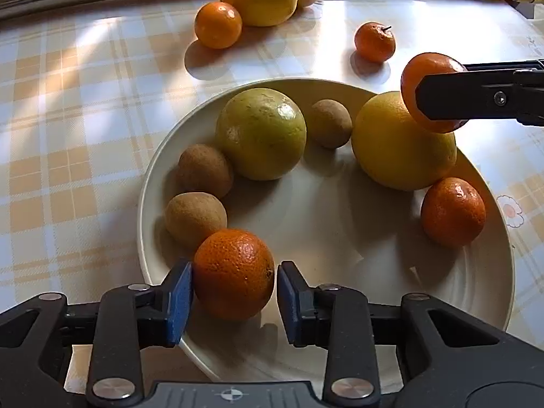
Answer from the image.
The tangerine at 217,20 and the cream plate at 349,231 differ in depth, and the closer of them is the cream plate.
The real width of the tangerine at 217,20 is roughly 3 centimeters.
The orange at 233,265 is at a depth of 14 centimeters.
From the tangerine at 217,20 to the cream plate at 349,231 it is 17 centimeters.
